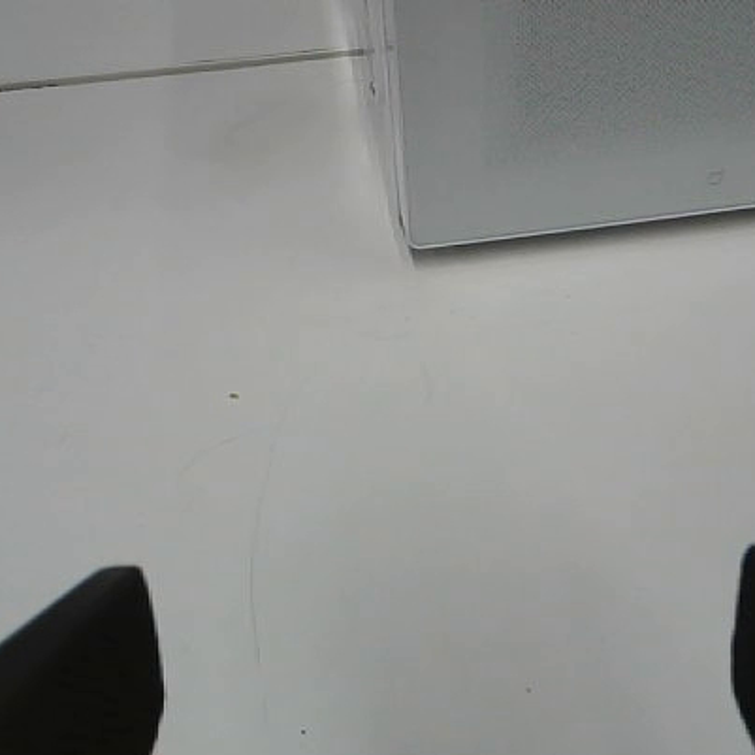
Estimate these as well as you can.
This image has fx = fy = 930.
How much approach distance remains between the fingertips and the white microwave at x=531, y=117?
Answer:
0.397 metres
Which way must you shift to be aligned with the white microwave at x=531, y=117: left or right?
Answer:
right
